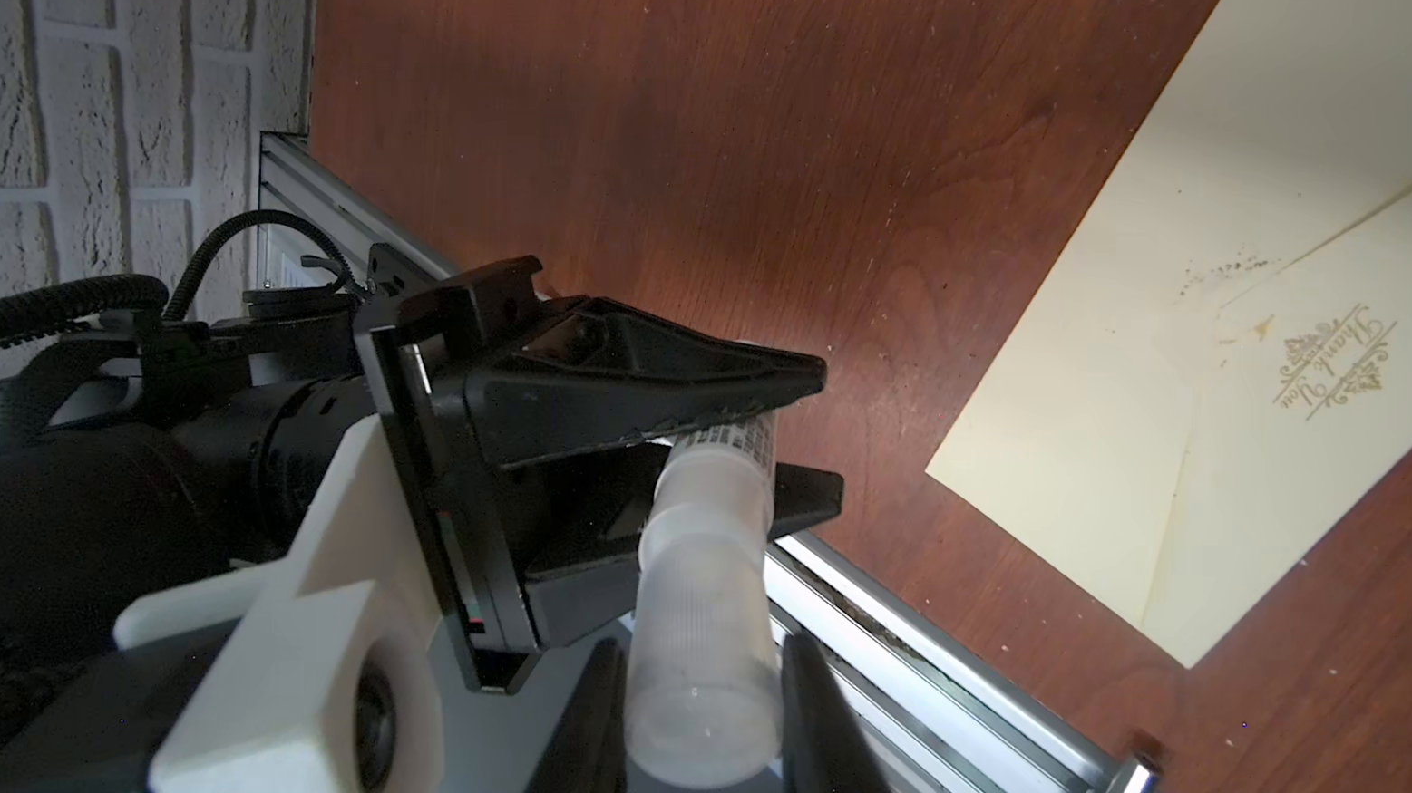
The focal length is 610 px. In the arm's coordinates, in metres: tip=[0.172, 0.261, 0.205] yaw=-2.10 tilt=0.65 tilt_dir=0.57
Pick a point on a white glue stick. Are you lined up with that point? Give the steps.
White glue stick: pixel (731, 452)
Spot straight below the gripper: (695, 671)
Offset right in the image ≈ -0.017 m, after correcting for the viewing angle (in raw pixels, the point is right of the landing spot)
Offset up in the image ≈ 0.017 m
Image right, in the arm's axes = (cos(yaw), sin(yaw)) = (cos(-2.10), sin(-2.10)) = (-0.505, -0.863)
Image up, in the arm's axes = (-sin(yaw), cos(yaw)) = (0.863, -0.505)
Move = offset right × image right + offset up × image up = -0.017 × (-0.505, -0.863) + 0.017 × (0.863, -0.505) = (0.023, 0.006) m
Goal = tip + move = (0.172, 0.261) + (0.023, 0.006) = (0.195, 0.267) m
Distance to move = √(0.023² + 0.006²) = 0.024 m
Lined up (within 0.02 m)? 0.024 ≥ 0.02, so no
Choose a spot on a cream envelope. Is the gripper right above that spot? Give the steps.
Cream envelope: pixel (1281, 244)
Spot straight below the gripper: (695, 671)
Offset right in the image ≈ 0.095 m
Offset up in the image ≈ 0.054 m
Image right, in the arm's axes = (cos(yaw), sin(yaw)) = (cos(-2.10), sin(-2.10)) = (-0.505, -0.863)
Image up, in the arm's axes = (-sin(yaw), cos(yaw)) = (0.863, -0.505)
Move = offset right × image right + offset up × image up = 0.095 × (-0.505, -0.863) + 0.054 × (0.863, -0.505) = (-0.001, -0.109) m
Goal = tip + move = (0.172, 0.261) + (-0.001, -0.109) = (0.171, 0.152) m
Distance to move = √((-0.001)² + (-0.109)²) = 0.109 m
Lined up (within 0.02 m)? 0.109 ≥ 0.02, so no
